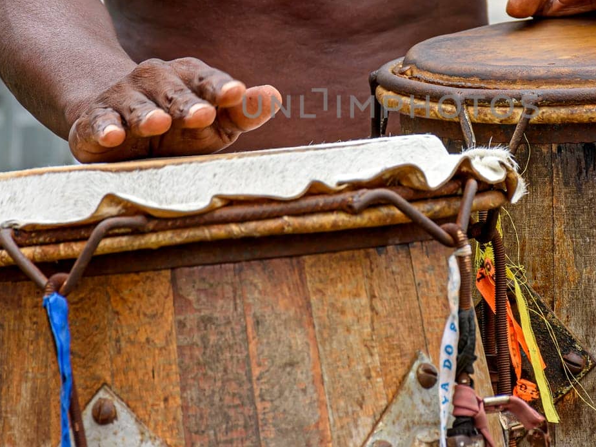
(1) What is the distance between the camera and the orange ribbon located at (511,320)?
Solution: 128.1 cm
